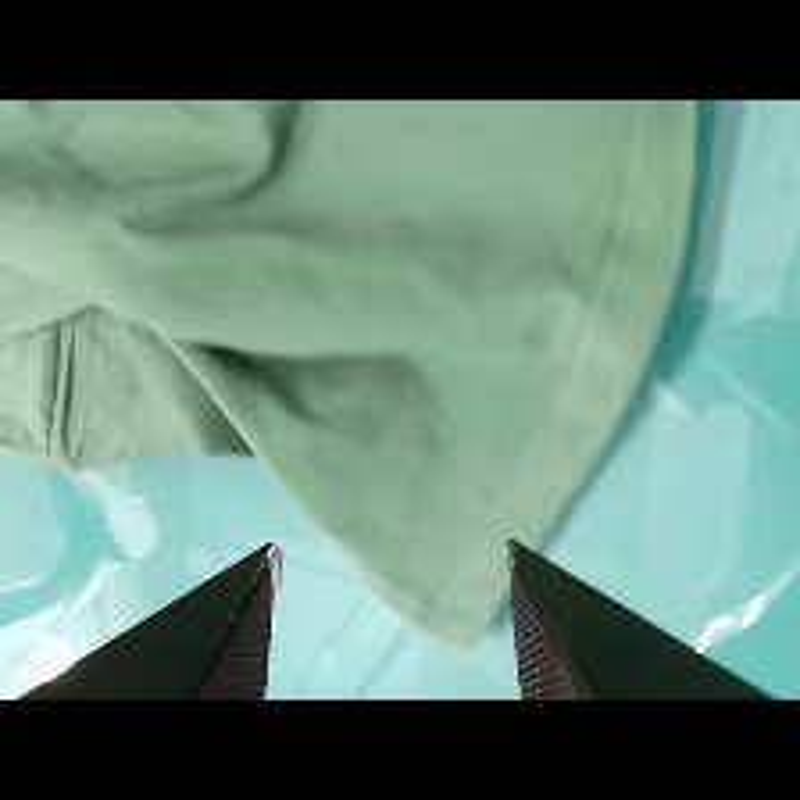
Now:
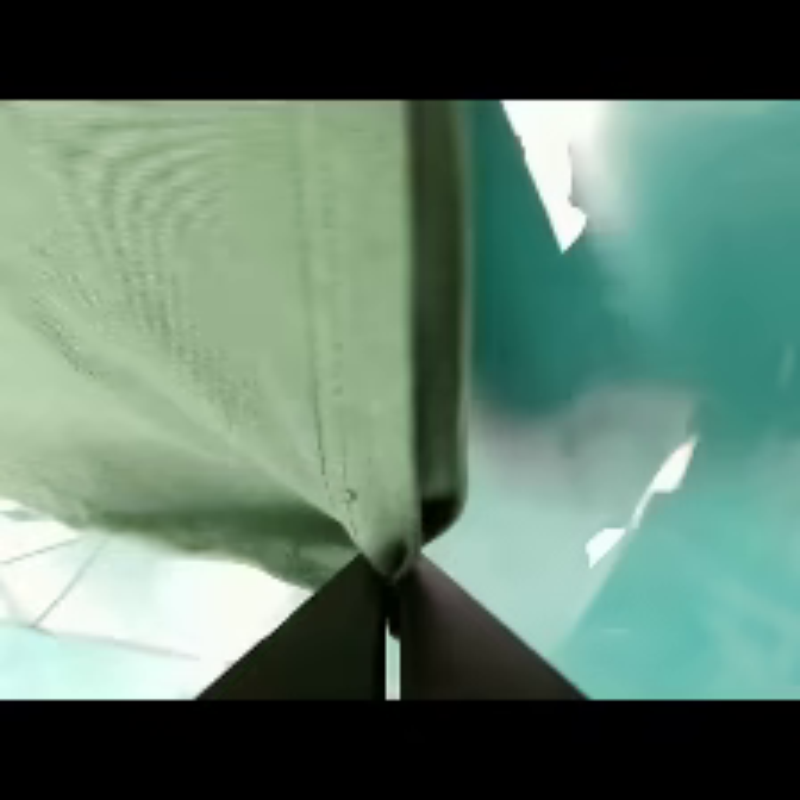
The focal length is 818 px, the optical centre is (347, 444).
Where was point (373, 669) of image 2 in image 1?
on the gripper
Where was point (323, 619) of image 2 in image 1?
on the gripper
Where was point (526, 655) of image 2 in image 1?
on the gripper
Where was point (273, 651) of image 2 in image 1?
on the gripper
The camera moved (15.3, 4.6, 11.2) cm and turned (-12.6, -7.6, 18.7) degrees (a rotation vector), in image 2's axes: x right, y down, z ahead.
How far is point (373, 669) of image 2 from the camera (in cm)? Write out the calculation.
Match in image 1: it moves with the camera, so can't triangulate
Estimated depth ≈ 11.4 cm
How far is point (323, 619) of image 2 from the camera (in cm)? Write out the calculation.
Match in image 1: it moves with the camera, so can't triangulate
Estimated depth ≈ 12.8 cm
